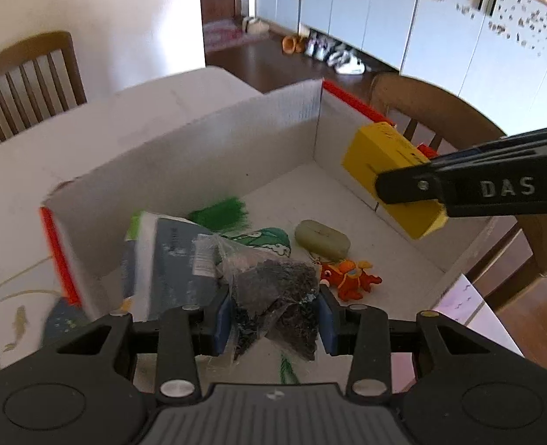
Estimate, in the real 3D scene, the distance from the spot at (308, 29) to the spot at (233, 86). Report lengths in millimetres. 2185 mm
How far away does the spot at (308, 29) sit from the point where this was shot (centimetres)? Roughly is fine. Estimated at 222 cm.
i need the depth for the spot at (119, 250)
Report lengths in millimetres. Around 267 mm.
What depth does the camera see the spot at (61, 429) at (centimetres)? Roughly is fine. Looks like 4 cm.
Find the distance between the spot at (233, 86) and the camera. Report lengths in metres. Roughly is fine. About 0.48 m from the camera.
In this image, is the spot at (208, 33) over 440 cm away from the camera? no
